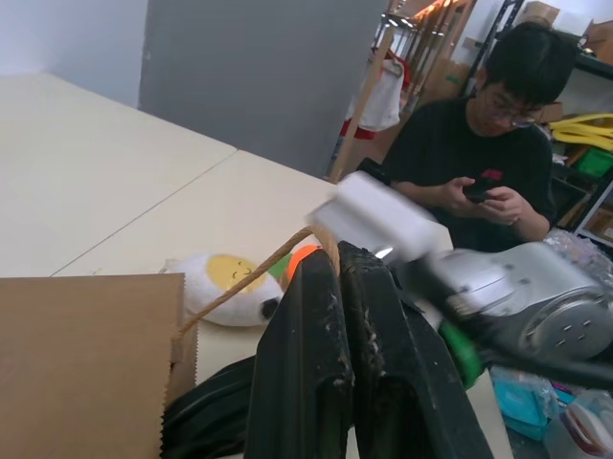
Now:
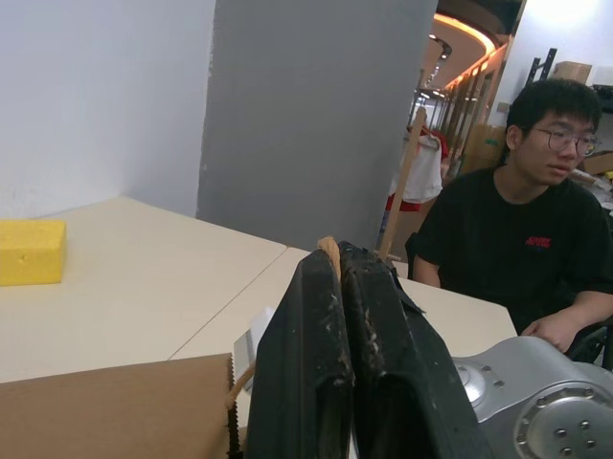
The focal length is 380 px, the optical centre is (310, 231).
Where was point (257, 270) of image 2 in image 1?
[202, 168]
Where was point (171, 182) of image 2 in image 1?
[108, 68]
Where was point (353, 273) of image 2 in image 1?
on the gripper
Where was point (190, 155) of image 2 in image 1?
[130, 39]
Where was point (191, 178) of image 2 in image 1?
[131, 68]
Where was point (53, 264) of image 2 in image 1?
out of view
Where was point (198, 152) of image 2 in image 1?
[141, 38]
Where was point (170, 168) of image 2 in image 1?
[105, 51]
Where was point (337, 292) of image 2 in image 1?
on the gripper
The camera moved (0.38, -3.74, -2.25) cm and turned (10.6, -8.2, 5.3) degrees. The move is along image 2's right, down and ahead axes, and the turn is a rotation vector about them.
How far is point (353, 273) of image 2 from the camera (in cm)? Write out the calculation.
Match in image 1: it moves with the camera, so can't triangulate
Depth by eye ≈ 7.7 cm
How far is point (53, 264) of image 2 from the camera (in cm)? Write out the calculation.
Match in image 1: out of view, so can't triangulate
Depth by eye ≈ 44.5 cm
